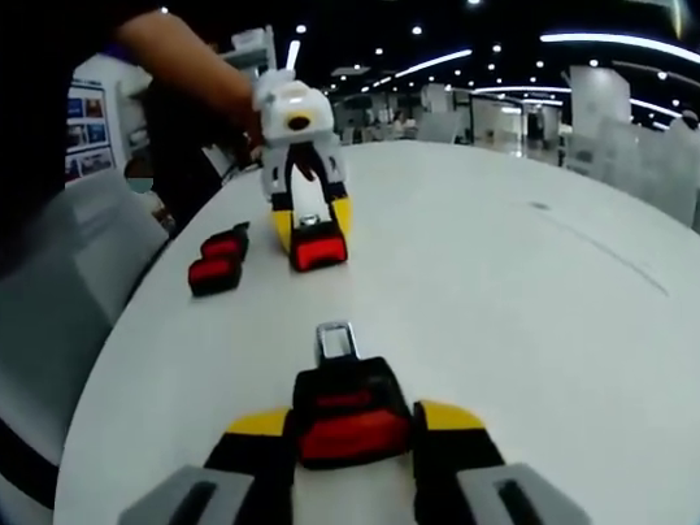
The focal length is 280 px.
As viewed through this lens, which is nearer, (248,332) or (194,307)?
(248,332)

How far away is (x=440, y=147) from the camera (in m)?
1.102

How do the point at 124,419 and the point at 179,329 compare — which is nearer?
the point at 124,419

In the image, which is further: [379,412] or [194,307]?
[194,307]

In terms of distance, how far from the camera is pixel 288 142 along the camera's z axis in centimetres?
27.0

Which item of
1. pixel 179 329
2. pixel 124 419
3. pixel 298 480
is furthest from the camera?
pixel 179 329

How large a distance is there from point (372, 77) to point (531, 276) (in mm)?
6365

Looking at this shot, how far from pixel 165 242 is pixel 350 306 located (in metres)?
0.405

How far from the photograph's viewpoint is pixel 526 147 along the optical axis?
459.1 cm

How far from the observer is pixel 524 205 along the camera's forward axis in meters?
0.375

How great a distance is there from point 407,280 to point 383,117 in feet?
20.199

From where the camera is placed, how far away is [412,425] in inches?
3.62

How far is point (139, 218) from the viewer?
37.0 cm

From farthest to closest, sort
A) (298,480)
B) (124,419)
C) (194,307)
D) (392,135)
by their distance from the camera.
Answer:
(392,135)
(194,307)
(124,419)
(298,480)

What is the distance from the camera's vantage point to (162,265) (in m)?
0.332

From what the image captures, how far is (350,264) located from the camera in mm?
263

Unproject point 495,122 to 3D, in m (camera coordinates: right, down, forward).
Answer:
(3.171, -3.132, 4.852)

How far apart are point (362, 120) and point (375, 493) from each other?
631.7cm

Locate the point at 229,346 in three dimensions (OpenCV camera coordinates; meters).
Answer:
(-0.087, 0.059, 0.177)

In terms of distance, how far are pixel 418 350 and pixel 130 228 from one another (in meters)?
0.453

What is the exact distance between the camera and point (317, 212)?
426 mm

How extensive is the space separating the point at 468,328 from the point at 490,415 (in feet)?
0.224

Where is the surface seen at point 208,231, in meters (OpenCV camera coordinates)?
(-0.243, -0.057, 0.427)
